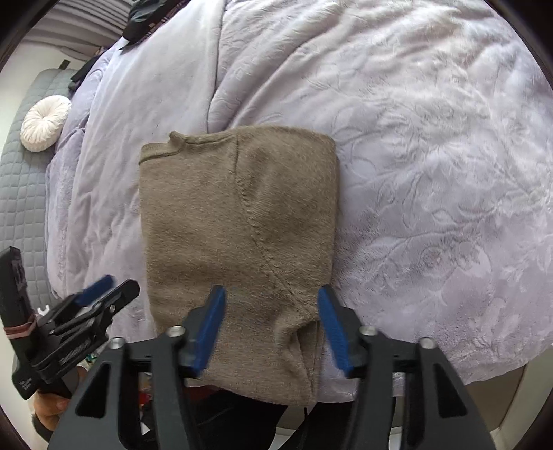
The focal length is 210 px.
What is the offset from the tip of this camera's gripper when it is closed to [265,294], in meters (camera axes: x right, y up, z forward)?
(-0.006, -0.010, 0.035)

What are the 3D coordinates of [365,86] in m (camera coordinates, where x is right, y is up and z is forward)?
(0.098, 0.157, 0.166)

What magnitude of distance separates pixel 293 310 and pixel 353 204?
100mm

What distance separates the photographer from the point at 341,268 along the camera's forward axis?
0.172 m

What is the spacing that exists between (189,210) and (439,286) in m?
0.234

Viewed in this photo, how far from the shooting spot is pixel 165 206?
0.645 feet

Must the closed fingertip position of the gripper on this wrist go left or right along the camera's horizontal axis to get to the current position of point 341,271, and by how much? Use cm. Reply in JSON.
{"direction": "right", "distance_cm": 5.8}

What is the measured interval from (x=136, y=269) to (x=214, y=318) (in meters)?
0.234

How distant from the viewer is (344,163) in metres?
0.175

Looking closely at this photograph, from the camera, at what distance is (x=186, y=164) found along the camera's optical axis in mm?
205

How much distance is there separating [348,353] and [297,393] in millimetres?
108

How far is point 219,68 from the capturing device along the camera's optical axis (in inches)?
9.51

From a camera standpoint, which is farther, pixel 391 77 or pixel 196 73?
pixel 196 73

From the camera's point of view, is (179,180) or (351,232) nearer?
(351,232)

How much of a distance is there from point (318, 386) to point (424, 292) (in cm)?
12.6

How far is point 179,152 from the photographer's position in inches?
8.34

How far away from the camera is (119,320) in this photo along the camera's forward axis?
0.907ft

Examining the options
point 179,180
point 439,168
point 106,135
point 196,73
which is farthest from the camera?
point 106,135

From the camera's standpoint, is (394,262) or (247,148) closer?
(394,262)

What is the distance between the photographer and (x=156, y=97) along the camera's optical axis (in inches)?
10.95

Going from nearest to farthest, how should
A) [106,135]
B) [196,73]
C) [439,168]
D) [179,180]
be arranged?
[439,168]
[179,180]
[196,73]
[106,135]

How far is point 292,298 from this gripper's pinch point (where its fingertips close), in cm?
3.2

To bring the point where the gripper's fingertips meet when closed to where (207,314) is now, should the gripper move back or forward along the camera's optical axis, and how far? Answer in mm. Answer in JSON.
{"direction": "back", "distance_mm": 38}

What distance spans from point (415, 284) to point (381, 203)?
7.4cm

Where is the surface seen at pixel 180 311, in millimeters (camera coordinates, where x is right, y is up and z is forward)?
(-92, -75, 189)

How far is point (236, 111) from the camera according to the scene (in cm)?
22.6

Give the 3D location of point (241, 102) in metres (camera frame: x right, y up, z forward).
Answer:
(-0.037, 0.163, 0.223)
